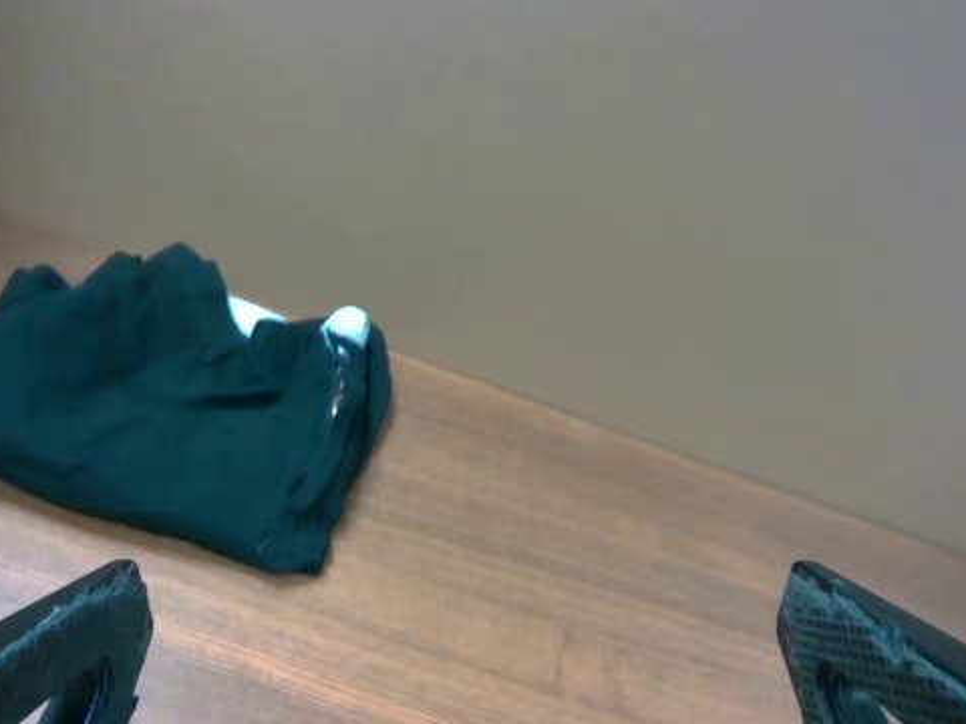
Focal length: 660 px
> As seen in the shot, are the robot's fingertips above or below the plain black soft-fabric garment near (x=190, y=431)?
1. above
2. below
2.
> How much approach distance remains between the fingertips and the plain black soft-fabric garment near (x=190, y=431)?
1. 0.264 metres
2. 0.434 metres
1.
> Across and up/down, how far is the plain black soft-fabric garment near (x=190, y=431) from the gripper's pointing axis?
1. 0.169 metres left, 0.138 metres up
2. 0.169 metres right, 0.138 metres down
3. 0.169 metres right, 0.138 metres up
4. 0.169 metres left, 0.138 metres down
4.
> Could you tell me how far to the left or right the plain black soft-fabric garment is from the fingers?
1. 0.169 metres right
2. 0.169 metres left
2.
